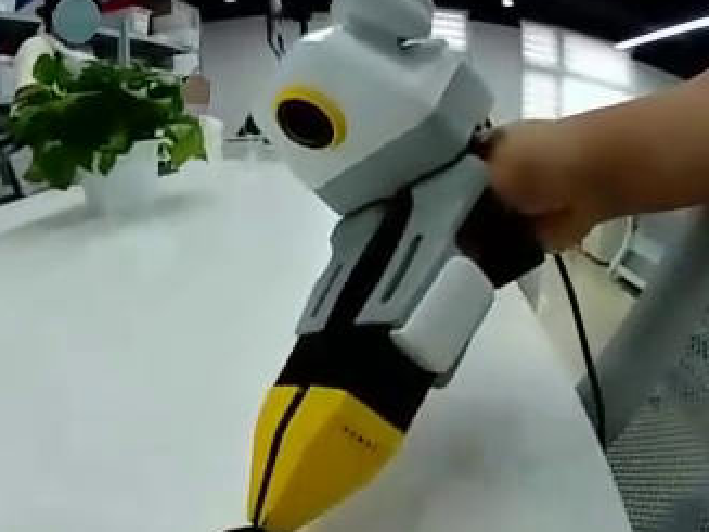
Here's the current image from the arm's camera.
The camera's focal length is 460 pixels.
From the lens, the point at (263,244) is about 52.6 centimetres away.
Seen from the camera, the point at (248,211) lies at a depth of 73.5 centimetres.
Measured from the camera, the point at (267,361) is 26.5 centimetres away.
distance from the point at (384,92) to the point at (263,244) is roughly 40.0 centimetres
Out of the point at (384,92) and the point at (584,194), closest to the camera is the point at (384,92).
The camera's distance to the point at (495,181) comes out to 16.0 centimetres.
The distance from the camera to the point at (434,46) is 15.5 centimetres.
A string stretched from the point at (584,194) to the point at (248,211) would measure 61.9 centimetres.
